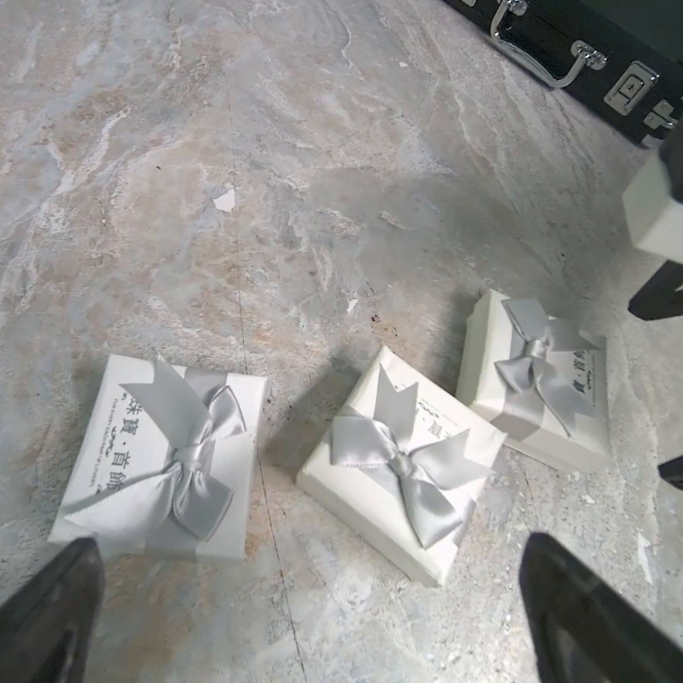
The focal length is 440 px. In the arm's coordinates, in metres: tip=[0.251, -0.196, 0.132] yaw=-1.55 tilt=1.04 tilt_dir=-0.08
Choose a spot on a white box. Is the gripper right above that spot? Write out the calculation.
White box: pixel (347, 489)
Where the gripper would land: (266, 574)
Error right in the image ≈ 0.031 m
Error up in the image ≈ 0.028 m
Image right, in the arm's axes = (cos(yaw), sin(yaw)) = (cos(-1.55), sin(-1.55)) = (0.021, -1.000)
Image up, in the arm's axes = (-sin(yaw), cos(yaw)) = (1.000, 0.021)
Move = error right * image right + error up * image up = 0.031 * (0.021, -1.000) + 0.028 * (1.000, 0.021) = (0.029, -0.030) m
Target = tip + move = (0.251, -0.196) + (0.029, -0.030) = (0.280, -0.226) m
Length of the move = sqrt(0.029^2 + (-0.030)^2) = 0.042 m
Lined up (within 0.02 m)? 0.042 >= 0.02, so no
